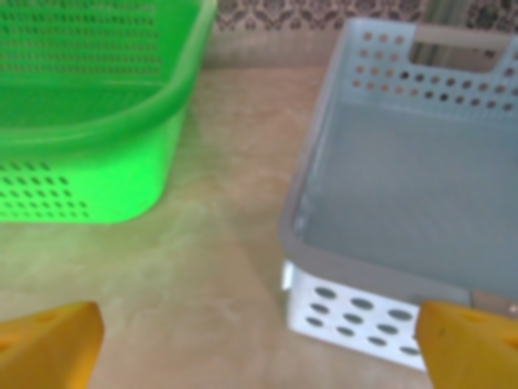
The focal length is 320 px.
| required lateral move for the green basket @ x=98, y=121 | left |
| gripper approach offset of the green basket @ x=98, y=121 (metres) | 0.066 |
